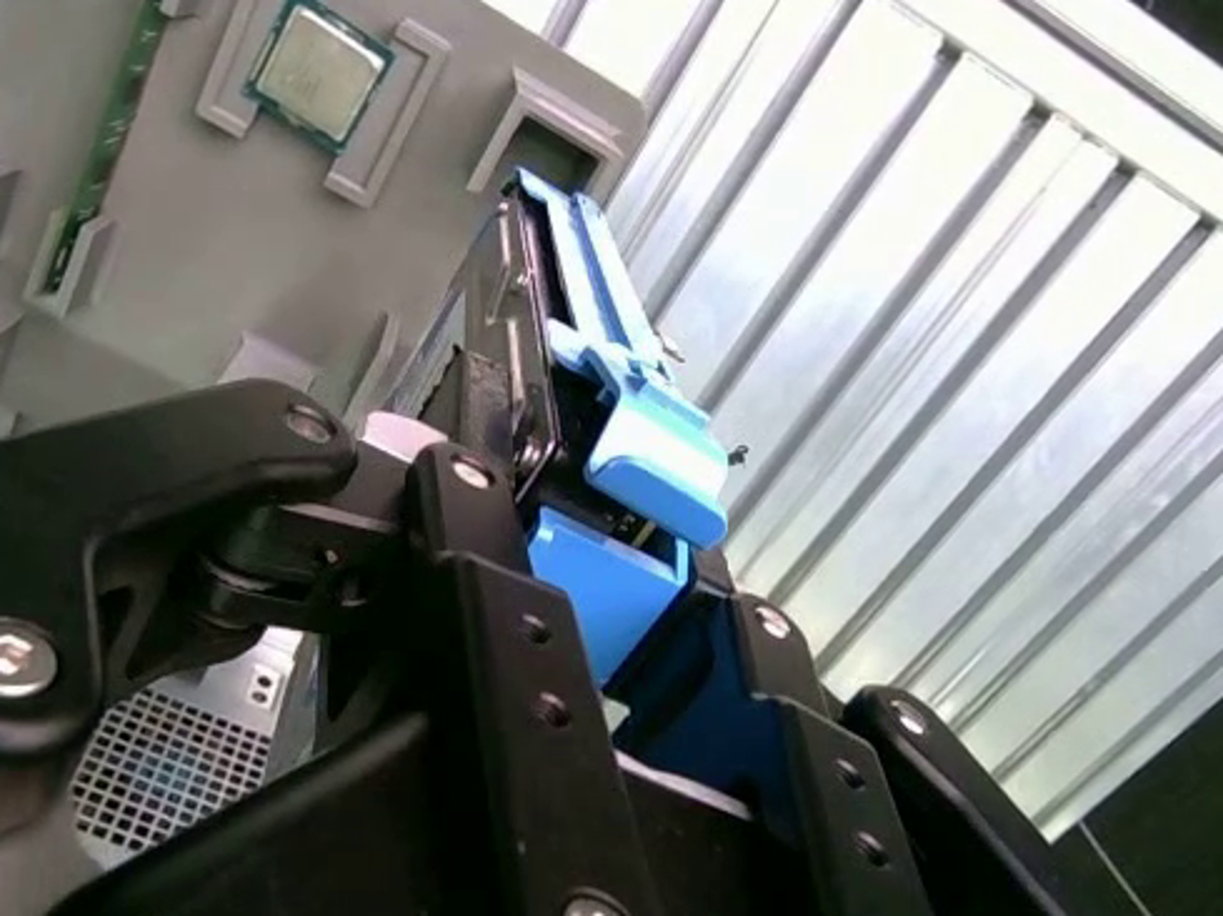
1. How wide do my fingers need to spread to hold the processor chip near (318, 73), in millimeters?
36 mm, roughly.
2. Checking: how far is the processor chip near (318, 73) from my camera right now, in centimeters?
I'd say 32 cm.
